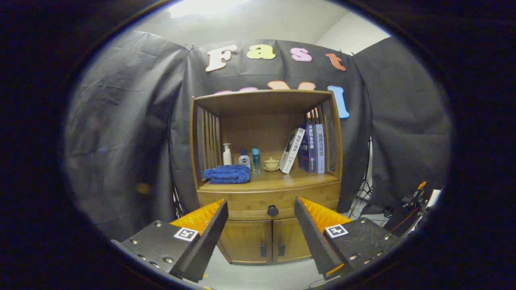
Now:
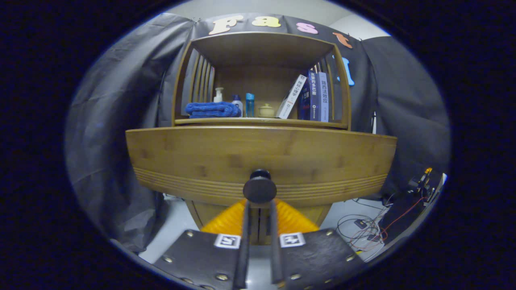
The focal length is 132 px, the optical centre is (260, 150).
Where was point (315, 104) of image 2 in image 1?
[313, 157]
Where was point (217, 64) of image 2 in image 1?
[220, 114]
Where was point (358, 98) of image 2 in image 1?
[353, 131]
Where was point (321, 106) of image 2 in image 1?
[318, 159]
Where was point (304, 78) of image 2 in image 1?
[303, 131]
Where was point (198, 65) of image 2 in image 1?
[205, 122]
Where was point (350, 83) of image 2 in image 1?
[345, 116]
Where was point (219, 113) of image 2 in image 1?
[234, 180]
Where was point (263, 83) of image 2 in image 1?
[265, 132]
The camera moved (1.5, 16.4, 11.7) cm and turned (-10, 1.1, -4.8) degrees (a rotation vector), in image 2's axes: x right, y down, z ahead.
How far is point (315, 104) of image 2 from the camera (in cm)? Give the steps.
In image 1: (313, 157)
Lens distortion: too large to triangulate
Depth ≈ 47.2 cm
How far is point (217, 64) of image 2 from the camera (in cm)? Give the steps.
In image 1: (220, 114)
Lens distortion: too large to triangulate
Depth ≈ 54.1 cm
